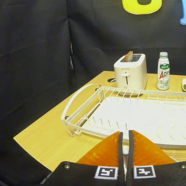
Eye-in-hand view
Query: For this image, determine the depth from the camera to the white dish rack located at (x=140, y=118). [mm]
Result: roughly 414mm
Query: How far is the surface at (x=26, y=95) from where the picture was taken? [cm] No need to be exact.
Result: roughly 82cm
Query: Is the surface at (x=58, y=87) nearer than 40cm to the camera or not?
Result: no
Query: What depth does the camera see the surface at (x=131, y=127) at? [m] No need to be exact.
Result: roughly 0.39m
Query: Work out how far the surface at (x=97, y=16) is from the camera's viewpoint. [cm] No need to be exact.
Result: roughly 78cm
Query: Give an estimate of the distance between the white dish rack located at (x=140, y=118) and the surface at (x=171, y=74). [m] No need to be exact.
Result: roughly 0.57m
